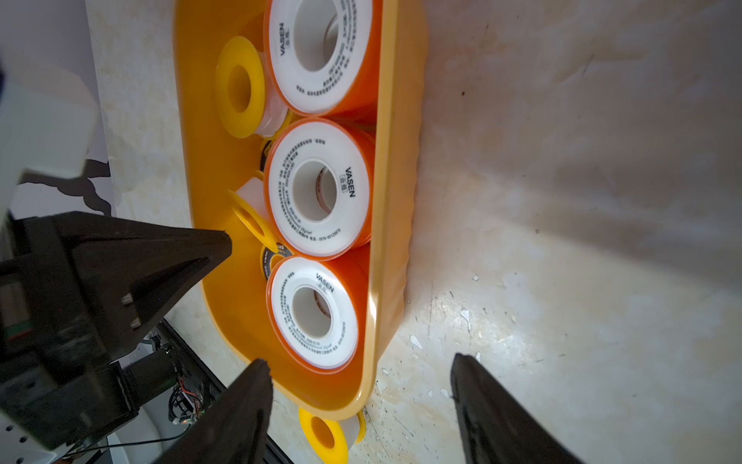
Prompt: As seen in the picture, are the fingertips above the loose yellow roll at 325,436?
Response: Yes.

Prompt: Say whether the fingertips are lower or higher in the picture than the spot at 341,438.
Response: In the picture, the fingertips appear higher than the spot at 341,438.

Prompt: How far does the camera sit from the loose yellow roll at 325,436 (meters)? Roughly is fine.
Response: About 0.23 metres.

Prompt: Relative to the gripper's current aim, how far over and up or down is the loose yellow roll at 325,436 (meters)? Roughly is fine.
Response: It needs 0.03 metres to the left and 0.17 metres down.

